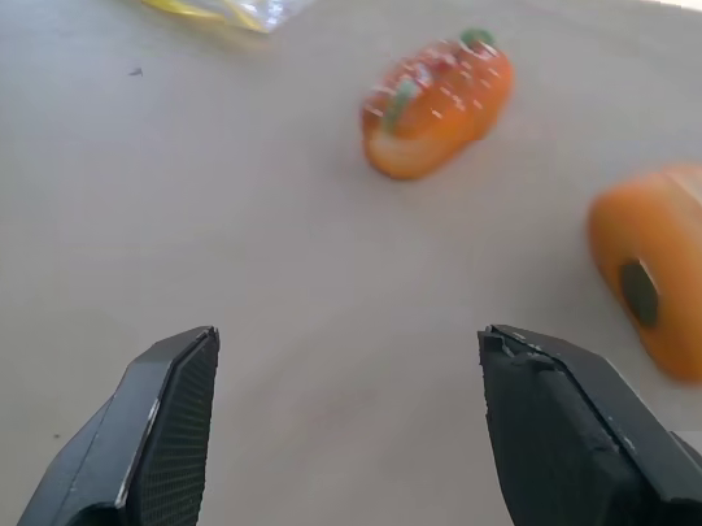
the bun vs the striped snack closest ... the bun
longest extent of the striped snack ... 7cm
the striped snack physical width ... 4cm
